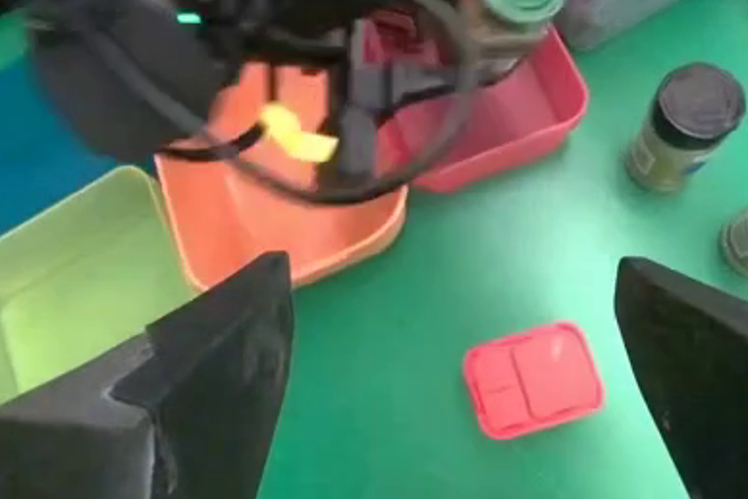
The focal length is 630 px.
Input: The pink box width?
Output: Close to 0.047m.
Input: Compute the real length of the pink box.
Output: Roughly 0.067m at its longest.
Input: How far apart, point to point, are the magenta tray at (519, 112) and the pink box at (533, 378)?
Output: Looks like 0.201m.
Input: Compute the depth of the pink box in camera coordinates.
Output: 0.322m or so.
